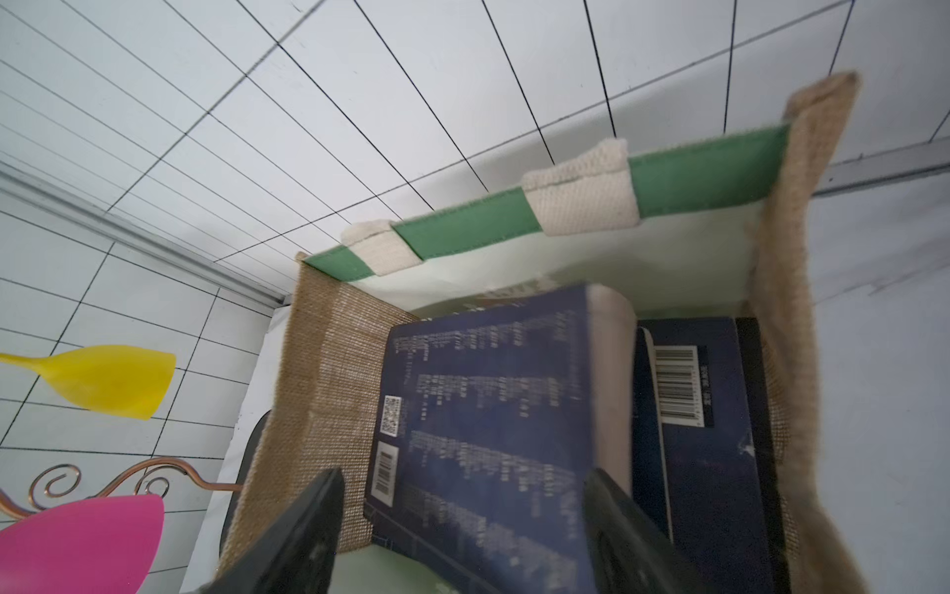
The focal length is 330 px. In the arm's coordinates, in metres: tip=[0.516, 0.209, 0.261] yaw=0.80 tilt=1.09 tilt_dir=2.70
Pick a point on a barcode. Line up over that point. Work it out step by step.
Barcode: pixel (693, 410)
Spot straight below the gripper: (546, 494)
Gap right in the image ≈ 0.064 m
Gap up in the image ≈ 0.034 m
Image right, in the arm's axes = (cos(yaw), sin(yaw)) = (cos(0.80), sin(0.80)) = (0.697, 0.717)
Image up, in the arm's axes = (-sin(yaw), cos(yaw)) = (-0.717, 0.697)
Move = gap right * image right + gap up * image up = 0.064 * (0.697, 0.717) + 0.034 * (-0.717, 0.697) = (0.020, 0.070) m
New position = tip + move = (0.516, 0.209) + (0.020, 0.070) = (0.536, 0.279) m
Distance to move = sqrt(0.020^2 + 0.070^2) = 0.073 m
Lined up before the move (within 0.02 m)? 0.073 >= 0.02, so no
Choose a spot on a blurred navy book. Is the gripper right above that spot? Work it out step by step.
Blurred navy book: pixel (488, 391)
Spot straight below the gripper: (546, 494)
Gap right in the image ≈ -0.028 m
Gap up in the image ≈ 0.046 m
Image right, in the arm's axes = (cos(yaw), sin(yaw)) = (cos(0.80), sin(0.80)) = (0.697, 0.717)
Image up, in the arm's axes = (-sin(yaw), cos(yaw)) = (-0.717, 0.697)
Move = gap right * image right + gap up * image up = -0.028 * (0.697, 0.717) + 0.046 * (-0.717, 0.697) = (-0.052, 0.012) m
New position = tip + move = (0.516, 0.209) + (-0.052, 0.012) = (0.464, 0.221) m
Distance to move = sqrt((-0.052)^2 + 0.012^2) = 0.053 m
Lined up (within 0.02 m)? 0.053 >= 0.02, so no
